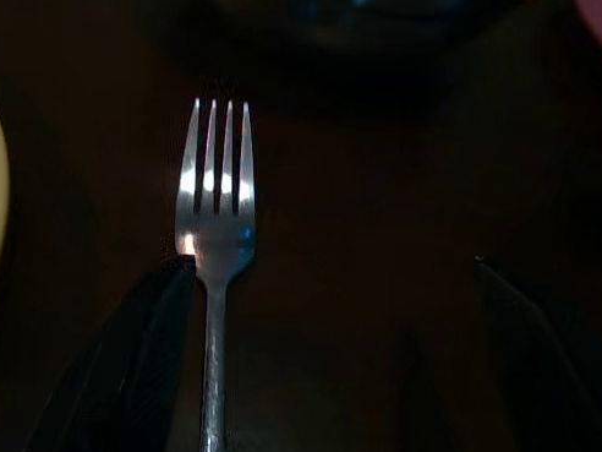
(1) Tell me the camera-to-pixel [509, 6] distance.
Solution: 17.5 cm.
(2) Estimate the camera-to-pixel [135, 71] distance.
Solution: 18.3 cm.
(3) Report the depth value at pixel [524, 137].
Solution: 21.0 cm.
